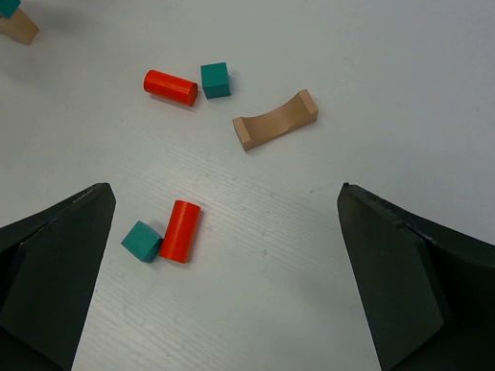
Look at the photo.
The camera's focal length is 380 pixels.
Operator: If the photo is trimmed a little at a time from the bottom, which of the small teal block at pixel (144, 242) or the red cylinder at pixel (161, 83) gets cut off first?
Robot: the small teal block
Operator: With pixel rows counted downward from the top edge, which has the larger row number, the small teal block at pixel (144, 242) or the teal cube at pixel (214, 74)?
Robot: the small teal block
